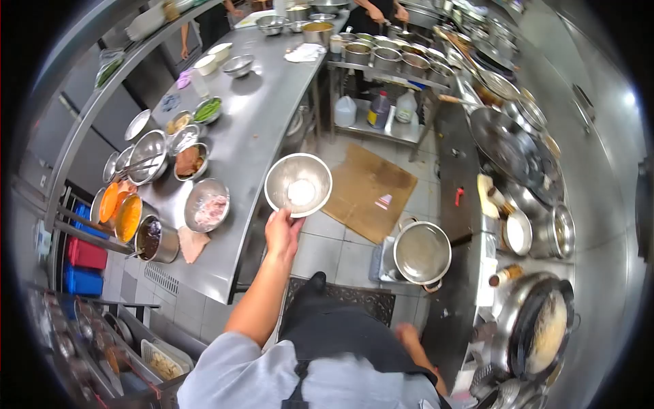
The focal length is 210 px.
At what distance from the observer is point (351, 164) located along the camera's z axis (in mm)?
1633

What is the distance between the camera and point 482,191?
691 millimetres

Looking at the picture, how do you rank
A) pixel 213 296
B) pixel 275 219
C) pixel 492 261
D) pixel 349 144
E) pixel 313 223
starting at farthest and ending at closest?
pixel 349 144
pixel 313 223
pixel 492 261
pixel 213 296
pixel 275 219

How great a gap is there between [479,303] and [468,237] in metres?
0.29

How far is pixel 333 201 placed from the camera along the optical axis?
5.065 ft

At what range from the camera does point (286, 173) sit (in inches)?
22.79

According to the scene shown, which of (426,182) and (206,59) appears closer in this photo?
(206,59)

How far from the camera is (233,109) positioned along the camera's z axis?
0.77m

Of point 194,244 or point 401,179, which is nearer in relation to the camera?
point 194,244

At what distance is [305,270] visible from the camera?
132.1 centimetres

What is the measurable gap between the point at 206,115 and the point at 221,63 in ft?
1.79

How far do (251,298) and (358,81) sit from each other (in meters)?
2.00

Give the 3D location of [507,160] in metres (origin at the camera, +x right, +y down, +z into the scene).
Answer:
(0.825, -0.229, 0.710)

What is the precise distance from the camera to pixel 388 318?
1.24 meters

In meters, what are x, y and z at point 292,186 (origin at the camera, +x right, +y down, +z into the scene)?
(-0.115, -0.066, 0.595)

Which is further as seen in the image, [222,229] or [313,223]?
[313,223]

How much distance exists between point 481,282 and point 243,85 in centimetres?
131.3

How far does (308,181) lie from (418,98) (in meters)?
1.31

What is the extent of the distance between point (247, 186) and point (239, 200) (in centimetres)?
5.4

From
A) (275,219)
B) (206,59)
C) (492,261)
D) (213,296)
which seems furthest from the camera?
(206,59)

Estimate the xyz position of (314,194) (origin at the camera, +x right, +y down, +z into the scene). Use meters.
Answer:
(-0.050, -0.043, 0.592)

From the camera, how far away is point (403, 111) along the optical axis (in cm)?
140.9

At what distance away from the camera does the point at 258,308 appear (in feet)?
1.21
